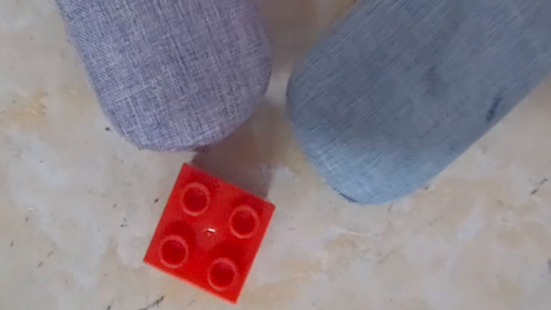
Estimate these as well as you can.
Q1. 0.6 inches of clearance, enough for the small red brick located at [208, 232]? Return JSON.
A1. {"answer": false}

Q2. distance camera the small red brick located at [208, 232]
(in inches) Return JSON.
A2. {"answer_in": 6.8}

